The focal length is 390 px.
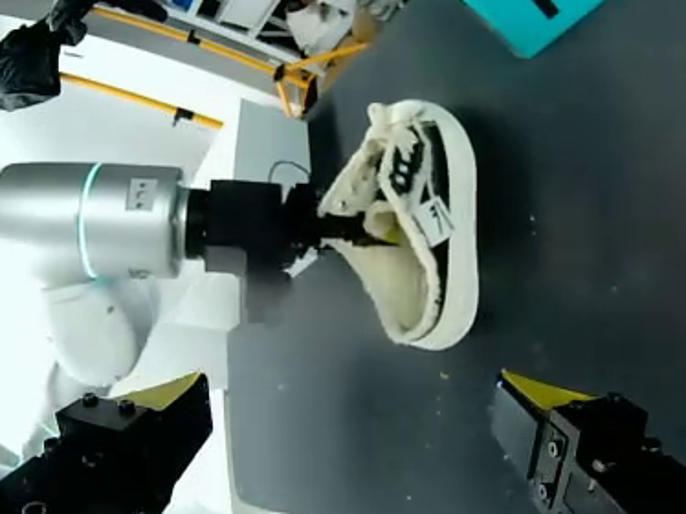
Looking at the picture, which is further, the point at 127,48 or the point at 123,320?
the point at 127,48

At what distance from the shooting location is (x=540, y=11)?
26.1cm

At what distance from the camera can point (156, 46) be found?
1818 mm

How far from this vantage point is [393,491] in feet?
1.157

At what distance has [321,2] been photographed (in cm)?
192.0

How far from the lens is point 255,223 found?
0.296m

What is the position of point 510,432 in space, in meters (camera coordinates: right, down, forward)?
(0.046, 0.049, 0.093)

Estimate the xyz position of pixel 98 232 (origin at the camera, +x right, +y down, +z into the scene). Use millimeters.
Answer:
(-187, -17, 252)

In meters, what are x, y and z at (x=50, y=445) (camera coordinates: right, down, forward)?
(-0.066, 0.042, 0.060)

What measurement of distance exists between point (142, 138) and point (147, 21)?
0.695 metres

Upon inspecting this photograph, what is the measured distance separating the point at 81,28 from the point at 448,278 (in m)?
2.199

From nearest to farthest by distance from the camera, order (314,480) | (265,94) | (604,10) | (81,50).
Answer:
1. (604,10)
2. (314,480)
3. (81,50)
4. (265,94)

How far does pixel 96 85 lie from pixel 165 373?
47.54 inches

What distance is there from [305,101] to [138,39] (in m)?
1.117

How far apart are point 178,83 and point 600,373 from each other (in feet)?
7.525

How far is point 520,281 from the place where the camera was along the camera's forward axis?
0.294m

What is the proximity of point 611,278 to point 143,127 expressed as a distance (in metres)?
2.026

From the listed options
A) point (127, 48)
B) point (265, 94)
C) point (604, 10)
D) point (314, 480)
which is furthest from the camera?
point (265, 94)

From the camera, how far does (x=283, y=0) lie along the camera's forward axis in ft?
6.994

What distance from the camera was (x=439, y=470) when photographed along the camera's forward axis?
31.4 cm

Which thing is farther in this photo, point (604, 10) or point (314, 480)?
point (314, 480)

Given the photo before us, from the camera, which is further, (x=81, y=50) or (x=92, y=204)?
(x=81, y=50)

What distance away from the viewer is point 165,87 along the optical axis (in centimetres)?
187.2
